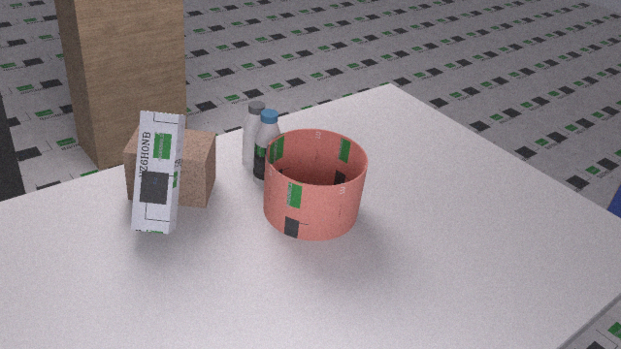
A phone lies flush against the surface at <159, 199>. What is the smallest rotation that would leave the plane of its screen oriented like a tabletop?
59 deg
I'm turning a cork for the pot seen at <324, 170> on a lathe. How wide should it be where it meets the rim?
163 mm
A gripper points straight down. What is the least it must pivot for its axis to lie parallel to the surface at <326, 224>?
1 deg
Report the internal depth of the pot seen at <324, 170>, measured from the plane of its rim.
110 mm
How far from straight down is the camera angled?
54 deg
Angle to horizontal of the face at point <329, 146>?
90 deg
